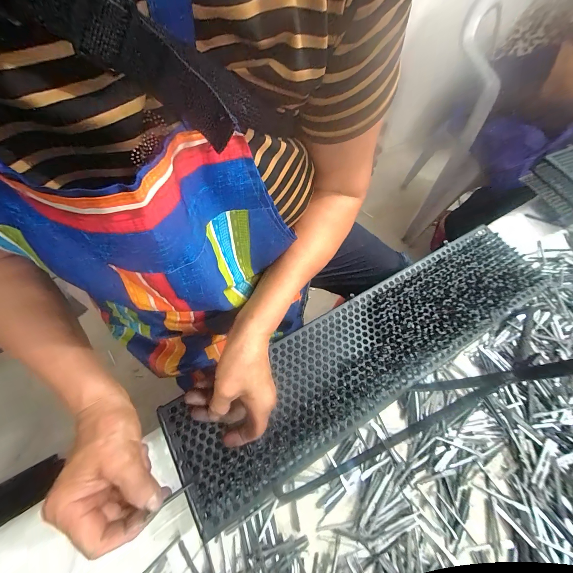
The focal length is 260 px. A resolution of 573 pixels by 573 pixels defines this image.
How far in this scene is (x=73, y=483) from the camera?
202 mm

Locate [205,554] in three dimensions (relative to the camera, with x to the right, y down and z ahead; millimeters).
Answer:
(-98, 325, 312)

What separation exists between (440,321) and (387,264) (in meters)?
0.178

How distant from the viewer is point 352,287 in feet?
1.951

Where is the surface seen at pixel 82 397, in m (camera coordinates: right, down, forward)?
(-0.192, 0.104, 0.242)

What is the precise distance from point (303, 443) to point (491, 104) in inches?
42.48

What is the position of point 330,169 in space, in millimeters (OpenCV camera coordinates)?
(47, -126, 276)

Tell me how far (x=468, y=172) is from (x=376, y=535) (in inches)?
42.12

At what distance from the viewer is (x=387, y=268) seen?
52.0 centimetres

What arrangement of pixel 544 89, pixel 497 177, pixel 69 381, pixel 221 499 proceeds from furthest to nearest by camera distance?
pixel 497 177
pixel 544 89
pixel 221 499
pixel 69 381

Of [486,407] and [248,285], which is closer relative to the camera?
[248,285]

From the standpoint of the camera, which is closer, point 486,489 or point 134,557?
point 134,557

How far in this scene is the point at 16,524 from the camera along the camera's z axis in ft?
1.046

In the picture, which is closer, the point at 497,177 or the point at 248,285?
the point at 248,285

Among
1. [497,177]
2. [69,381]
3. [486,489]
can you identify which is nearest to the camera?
[69,381]

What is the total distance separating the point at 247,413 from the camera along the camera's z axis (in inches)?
11.46

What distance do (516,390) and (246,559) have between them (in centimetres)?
44.8

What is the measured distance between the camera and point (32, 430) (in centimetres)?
90.0

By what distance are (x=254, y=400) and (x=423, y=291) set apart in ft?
0.988

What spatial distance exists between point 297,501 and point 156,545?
18.0 cm

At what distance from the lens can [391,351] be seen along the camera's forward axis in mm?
364

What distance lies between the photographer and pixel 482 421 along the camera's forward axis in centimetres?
38.4

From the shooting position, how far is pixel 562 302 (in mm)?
470
